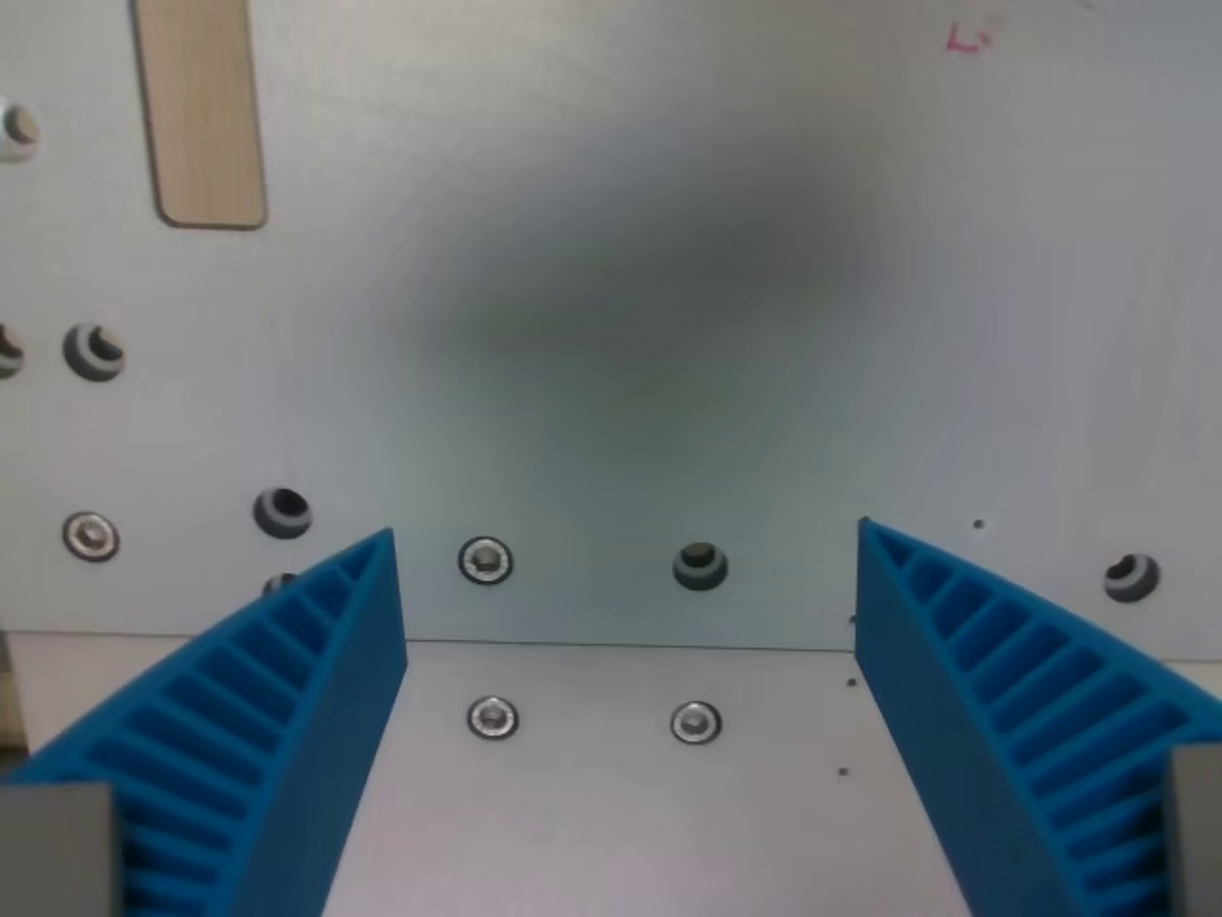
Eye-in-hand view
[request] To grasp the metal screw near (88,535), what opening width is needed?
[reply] 1.7 centimetres
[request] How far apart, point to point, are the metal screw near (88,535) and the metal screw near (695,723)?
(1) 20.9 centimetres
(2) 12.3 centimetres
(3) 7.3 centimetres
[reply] 1
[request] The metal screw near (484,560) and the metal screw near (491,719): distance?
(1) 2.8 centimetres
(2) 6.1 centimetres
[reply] 2
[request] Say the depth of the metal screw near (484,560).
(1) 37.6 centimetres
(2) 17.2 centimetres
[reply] 1
